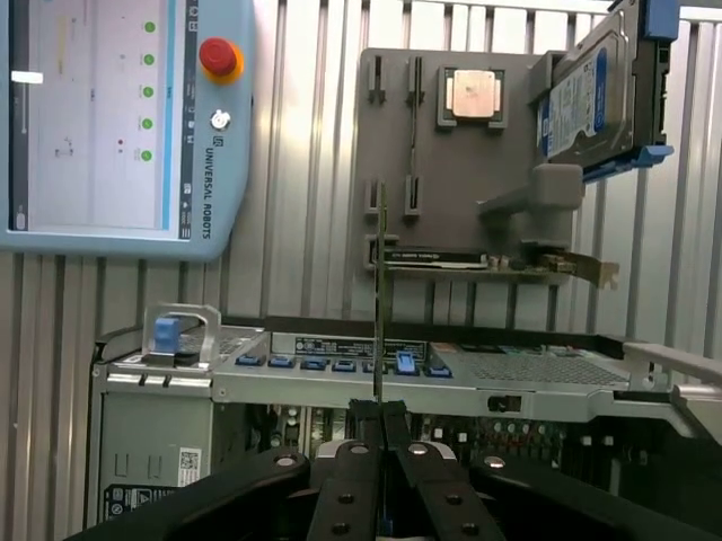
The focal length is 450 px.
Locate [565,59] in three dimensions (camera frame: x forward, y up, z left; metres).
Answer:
(0.362, 0.179, -0.169)

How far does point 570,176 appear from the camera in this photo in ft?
0.93

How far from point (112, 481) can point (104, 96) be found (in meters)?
0.32

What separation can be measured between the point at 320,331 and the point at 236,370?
0.15 metres

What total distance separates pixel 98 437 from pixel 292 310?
0.644 feet

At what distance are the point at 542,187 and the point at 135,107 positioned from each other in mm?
344

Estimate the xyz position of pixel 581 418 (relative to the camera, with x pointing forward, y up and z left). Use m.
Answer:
(0.261, -0.085, -0.131)

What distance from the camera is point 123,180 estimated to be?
393mm

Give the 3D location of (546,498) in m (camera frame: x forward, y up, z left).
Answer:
(0.086, -0.044, -0.036)

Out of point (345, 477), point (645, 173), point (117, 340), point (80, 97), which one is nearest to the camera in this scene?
point (345, 477)

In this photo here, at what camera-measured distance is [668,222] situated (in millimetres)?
428

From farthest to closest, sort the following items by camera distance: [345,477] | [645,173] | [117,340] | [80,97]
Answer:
[645,173], [80,97], [117,340], [345,477]

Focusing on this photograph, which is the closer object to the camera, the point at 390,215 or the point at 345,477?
the point at 345,477

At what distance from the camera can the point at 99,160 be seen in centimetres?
39.1

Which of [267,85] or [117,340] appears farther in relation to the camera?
[267,85]

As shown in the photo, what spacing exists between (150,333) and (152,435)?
0.07 m

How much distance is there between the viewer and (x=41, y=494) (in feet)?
1.41

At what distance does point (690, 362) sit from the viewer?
302mm

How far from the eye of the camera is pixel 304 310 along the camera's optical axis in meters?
0.42

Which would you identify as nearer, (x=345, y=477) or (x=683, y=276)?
(x=345, y=477)

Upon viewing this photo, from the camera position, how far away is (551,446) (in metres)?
0.41

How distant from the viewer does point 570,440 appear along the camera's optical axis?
0.41 m

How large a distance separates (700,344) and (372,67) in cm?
41.1
